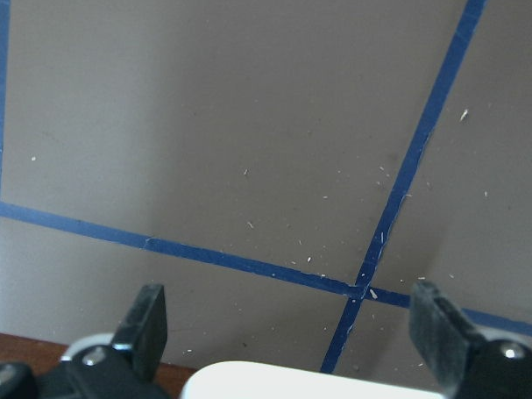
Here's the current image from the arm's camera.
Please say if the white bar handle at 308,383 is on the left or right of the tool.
right

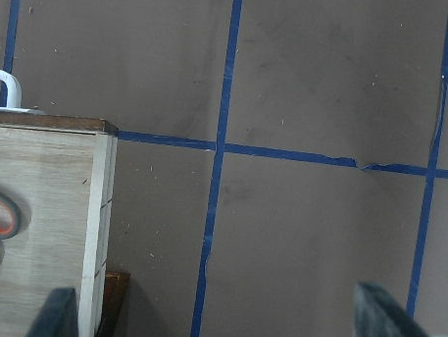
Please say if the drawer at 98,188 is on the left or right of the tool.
left

